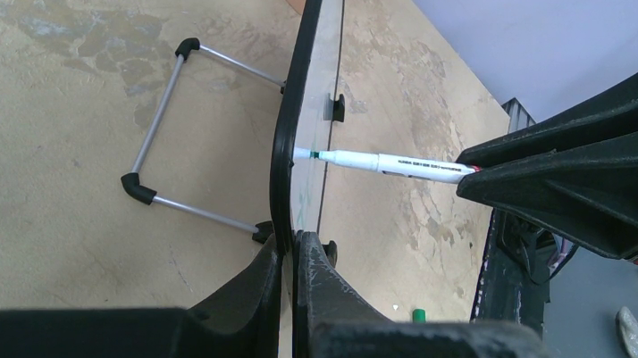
1. How much farther forward along the gripper's axis is the white marker than the fingertips?
4.9 centimeters
2. What side-to-side motion aligns the claw with the white marker?
right: 4.4 centimeters
